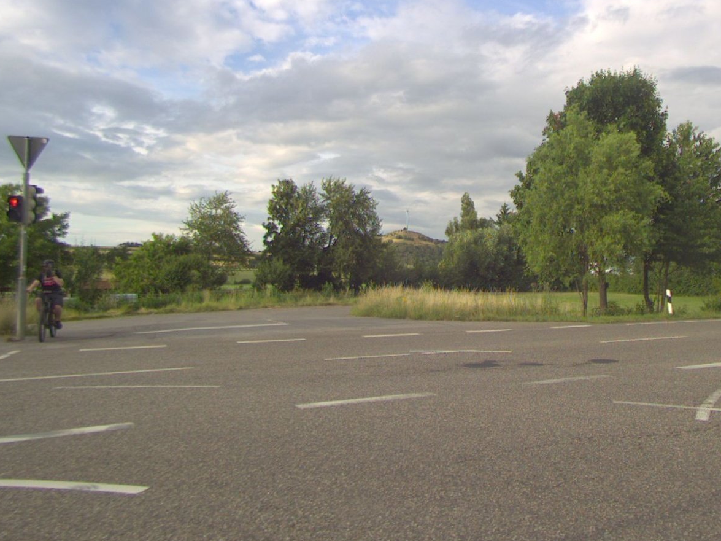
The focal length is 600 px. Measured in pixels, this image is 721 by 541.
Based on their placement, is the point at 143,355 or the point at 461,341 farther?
the point at 461,341

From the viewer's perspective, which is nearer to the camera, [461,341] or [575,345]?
[575,345]

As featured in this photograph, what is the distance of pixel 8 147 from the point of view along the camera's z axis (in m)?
14.1

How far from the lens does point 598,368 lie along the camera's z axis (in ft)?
28.4

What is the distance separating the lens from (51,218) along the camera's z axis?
5926 cm

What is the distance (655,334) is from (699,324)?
3536 mm

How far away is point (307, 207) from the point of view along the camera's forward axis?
252 ft

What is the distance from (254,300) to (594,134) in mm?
19196

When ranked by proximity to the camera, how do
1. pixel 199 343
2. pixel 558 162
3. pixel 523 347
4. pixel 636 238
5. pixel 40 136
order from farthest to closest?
1. pixel 558 162
2. pixel 636 238
3. pixel 40 136
4. pixel 199 343
5. pixel 523 347

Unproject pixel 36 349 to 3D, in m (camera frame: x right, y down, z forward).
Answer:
(-5.99, 1.39, 12.11)

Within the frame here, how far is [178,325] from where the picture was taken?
17.8 m

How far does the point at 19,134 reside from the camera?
1427 cm

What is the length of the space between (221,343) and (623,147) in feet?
63.8

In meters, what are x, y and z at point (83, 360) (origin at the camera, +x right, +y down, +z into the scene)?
(-4.41, 1.38, 10.36)

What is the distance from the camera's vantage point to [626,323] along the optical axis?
55.0 ft

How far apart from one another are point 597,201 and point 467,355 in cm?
1853

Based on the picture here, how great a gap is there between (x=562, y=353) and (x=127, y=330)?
38.1ft

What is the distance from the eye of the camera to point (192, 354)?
1090 centimetres

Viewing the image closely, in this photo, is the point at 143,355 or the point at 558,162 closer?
the point at 143,355

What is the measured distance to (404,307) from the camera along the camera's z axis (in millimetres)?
22425

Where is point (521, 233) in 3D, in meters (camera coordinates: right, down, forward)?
(7.45, -1.62, 27.18)

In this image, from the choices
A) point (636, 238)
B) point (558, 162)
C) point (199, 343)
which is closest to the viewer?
point (199, 343)

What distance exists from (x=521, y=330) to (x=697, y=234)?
1674 centimetres
